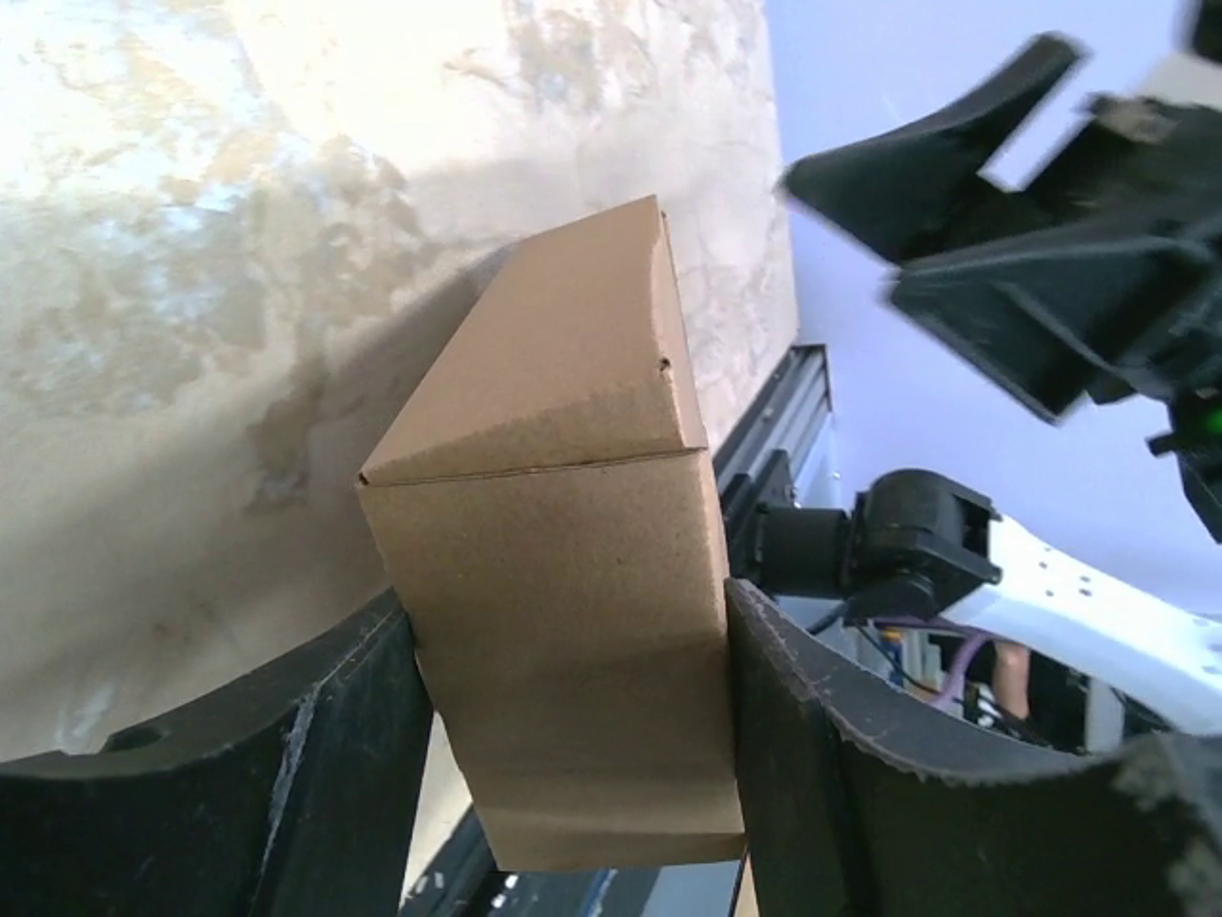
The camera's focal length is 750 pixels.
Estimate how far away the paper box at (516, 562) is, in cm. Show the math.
Real size ~ 5.1 cm
Edge pixels: (393, 586), (719, 523)
Apparent size = sqrt((719 - 393)**2 + (586 - 523)**2) = 332 px
Depth = focal length * real size / apparent size = 750 * 5.1 / 332 = 11.5 cm
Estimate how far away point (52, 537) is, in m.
0.146
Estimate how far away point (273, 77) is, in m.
0.190
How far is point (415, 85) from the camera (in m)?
0.235
